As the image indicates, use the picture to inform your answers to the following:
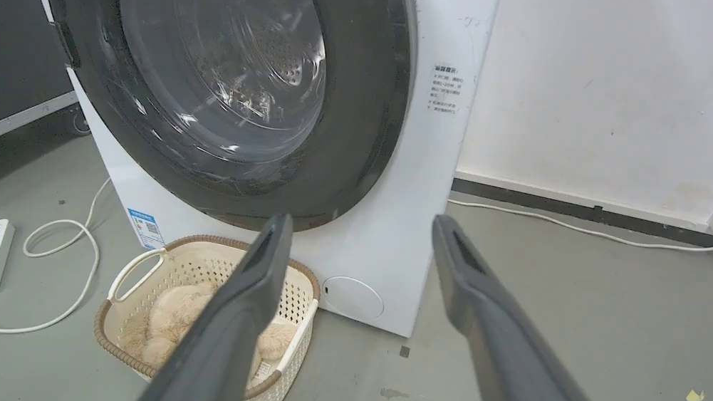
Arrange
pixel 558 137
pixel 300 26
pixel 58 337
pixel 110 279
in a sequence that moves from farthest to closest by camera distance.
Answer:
pixel 558 137
pixel 110 279
pixel 58 337
pixel 300 26

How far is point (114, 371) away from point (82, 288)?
9.21 inches

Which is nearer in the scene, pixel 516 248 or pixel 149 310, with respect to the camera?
pixel 149 310

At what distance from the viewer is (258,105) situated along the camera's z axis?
0.511 m

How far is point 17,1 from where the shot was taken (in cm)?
91.0

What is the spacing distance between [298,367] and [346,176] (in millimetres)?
354

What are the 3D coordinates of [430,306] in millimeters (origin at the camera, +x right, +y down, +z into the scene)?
(151, 216, 717)

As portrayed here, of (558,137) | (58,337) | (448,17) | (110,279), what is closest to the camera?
(448,17)

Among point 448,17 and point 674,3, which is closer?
point 448,17

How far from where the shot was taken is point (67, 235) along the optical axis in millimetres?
832

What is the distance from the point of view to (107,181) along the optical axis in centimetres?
102.1

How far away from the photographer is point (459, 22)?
32.2cm

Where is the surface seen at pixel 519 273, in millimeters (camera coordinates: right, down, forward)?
(372, 167, 802)

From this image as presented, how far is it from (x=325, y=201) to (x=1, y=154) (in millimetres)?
1373

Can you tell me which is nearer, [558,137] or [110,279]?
[110,279]

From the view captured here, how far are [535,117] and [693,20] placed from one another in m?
0.332

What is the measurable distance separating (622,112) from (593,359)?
1.780ft

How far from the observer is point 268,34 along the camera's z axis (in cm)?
44.3

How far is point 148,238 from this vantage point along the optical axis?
733 millimetres

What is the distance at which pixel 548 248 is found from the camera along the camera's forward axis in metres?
0.872

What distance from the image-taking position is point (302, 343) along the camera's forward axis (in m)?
0.518

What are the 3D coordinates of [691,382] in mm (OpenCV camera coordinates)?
(602, 326, 602)

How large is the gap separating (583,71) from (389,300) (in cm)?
66.3
